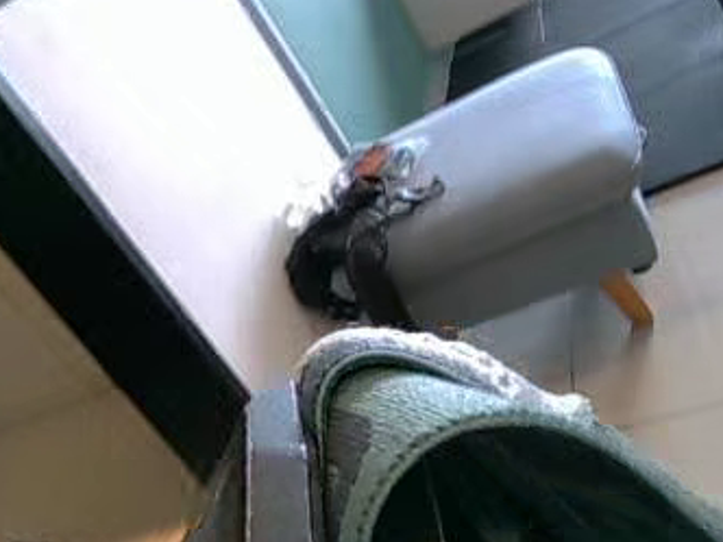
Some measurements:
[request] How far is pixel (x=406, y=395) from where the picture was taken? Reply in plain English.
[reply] The distance between the lens and pixel (x=406, y=395) is 89 millimeters.
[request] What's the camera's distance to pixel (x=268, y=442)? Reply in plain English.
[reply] In this image, the depth of pixel (x=268, y=442) is roughly 85 millimeters.
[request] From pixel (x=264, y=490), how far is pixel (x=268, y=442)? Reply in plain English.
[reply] The real-world distance between pixel (x=264, y=490) and pixel (x=268, y=442) is approximately 7 millimeters.
